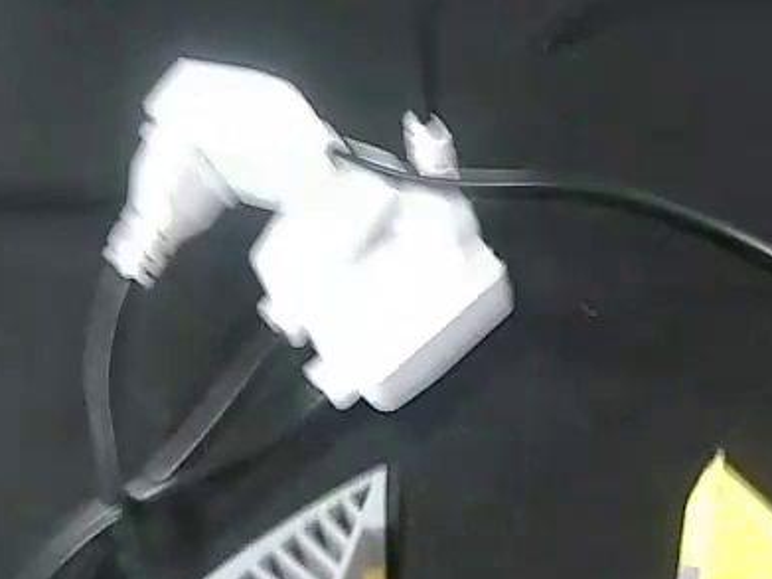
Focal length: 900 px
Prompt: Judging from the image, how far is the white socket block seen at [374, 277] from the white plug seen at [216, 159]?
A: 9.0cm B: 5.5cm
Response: B: 5.5cm

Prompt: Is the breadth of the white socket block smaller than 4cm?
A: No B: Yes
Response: A: No

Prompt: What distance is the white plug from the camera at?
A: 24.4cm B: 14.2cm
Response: A: 24.4cm

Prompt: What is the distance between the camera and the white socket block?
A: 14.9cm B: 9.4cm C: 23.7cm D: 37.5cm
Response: C: 23.7cm

